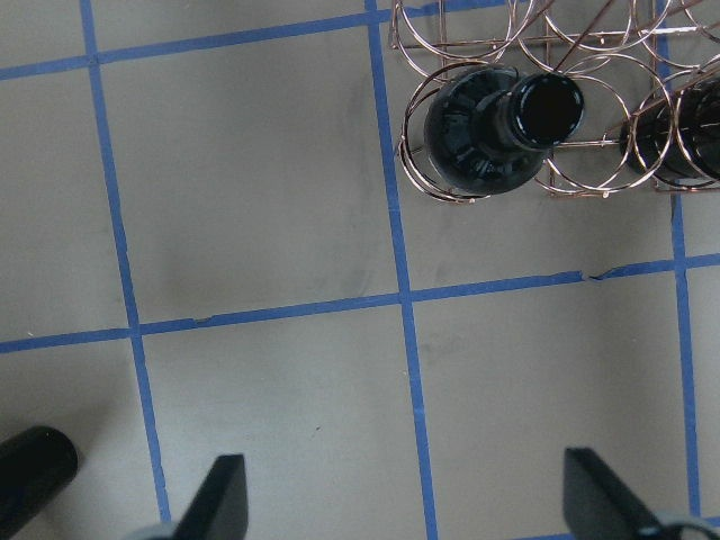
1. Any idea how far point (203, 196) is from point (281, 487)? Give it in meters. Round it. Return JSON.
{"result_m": 0.27}
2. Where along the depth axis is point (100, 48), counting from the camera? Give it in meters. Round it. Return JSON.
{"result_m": 0.44}
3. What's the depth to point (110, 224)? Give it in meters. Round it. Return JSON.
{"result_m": 0.46}
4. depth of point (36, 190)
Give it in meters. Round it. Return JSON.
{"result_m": 0.46}
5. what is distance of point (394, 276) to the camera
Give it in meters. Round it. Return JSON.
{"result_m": 0.46}
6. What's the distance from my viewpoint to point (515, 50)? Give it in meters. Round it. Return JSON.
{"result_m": 0.43}
